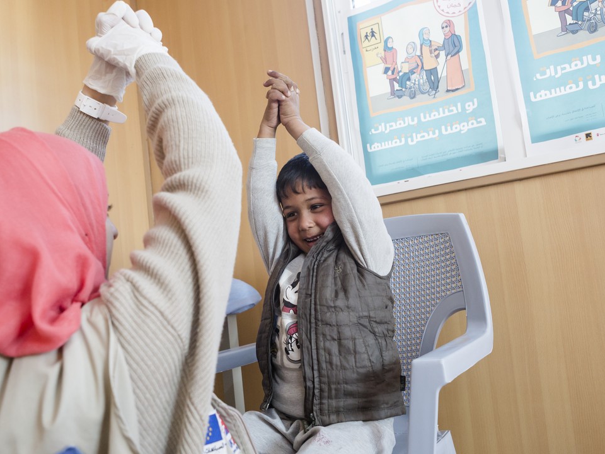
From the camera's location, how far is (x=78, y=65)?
183cm

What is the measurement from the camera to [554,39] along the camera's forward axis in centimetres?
133

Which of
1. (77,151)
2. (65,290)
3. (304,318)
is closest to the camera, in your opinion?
(65,290)

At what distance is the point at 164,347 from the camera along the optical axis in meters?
0.46

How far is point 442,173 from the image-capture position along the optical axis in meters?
1.44

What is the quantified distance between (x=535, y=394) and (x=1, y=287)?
1.29 metres

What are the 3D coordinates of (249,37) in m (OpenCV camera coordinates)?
(-0.19, -0.69, 1.82)

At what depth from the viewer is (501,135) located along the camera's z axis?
1.39m

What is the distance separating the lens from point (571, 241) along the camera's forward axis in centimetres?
129

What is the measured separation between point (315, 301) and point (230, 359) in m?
0.24

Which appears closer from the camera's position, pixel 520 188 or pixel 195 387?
pixel 195 387

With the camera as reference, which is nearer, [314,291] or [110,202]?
[314,291]

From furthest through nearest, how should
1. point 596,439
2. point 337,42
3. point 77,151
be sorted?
point 337,42
point 596,439
point 77,151

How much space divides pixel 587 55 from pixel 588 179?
307 millimetres

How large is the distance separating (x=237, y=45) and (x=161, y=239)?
154 cm

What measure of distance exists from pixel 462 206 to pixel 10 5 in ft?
5.26

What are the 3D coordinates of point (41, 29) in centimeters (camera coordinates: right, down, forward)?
(-93, -70, 172)

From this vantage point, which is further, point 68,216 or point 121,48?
point 121,48

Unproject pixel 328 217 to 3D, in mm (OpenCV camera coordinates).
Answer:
(57, -22, 1117)

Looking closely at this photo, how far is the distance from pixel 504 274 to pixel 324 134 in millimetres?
705

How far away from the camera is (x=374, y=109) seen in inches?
62.5

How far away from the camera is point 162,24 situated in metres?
2.07

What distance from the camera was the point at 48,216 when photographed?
17.8 inches
